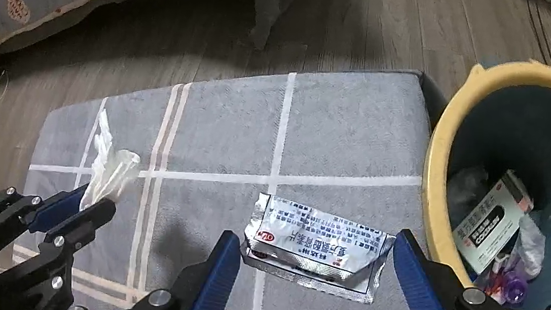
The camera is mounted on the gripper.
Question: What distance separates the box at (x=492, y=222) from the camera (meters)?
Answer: 0.344 meters

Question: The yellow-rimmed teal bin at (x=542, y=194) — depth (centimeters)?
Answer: 34.2 centimeters

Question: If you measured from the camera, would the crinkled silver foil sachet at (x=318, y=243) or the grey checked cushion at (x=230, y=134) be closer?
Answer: the crinkled silver foil sachet

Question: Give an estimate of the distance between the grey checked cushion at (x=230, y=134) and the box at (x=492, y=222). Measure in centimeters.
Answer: 32.8 centimeters

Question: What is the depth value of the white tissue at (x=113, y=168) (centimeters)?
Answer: 17.3 centimeters

